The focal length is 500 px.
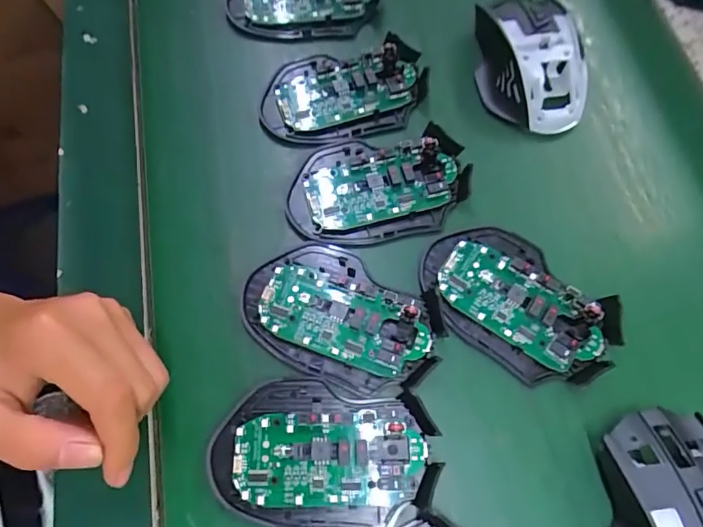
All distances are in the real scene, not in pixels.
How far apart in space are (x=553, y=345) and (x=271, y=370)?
0.522 ft

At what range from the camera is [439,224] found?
314 millimetres

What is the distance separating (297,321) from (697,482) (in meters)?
0.212

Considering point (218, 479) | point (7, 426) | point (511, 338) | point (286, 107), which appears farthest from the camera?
point (286, 107)

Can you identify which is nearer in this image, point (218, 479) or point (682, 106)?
point (218, 479)

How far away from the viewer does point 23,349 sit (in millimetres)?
214

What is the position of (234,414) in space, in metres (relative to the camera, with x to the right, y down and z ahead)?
(-0.063, 0.081, 0.269)

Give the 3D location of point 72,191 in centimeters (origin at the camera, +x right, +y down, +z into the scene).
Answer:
(-19.1, -4.9, 34.2)

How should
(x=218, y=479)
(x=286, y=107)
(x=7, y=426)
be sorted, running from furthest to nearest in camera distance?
(x=286, y=107)
(x=218, y=479)
(x=7, y=426)

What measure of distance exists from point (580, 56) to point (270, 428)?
1.008 ft

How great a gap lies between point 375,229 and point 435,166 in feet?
0.187

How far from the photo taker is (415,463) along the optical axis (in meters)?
0.261

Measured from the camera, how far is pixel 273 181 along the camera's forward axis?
32.2cm

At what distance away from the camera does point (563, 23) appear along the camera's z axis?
1.112ft

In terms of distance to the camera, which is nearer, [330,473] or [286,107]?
[330,473]

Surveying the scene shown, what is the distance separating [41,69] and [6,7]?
57mm

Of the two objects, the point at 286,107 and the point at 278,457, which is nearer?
the point at 278,457

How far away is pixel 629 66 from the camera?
0.365 m

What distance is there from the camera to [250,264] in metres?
0.305

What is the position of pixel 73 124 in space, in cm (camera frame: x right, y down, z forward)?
(-19.0, -9.5, 34.1)

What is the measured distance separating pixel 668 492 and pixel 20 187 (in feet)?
2.332

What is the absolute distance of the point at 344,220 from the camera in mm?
312

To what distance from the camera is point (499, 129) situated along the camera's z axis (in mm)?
346
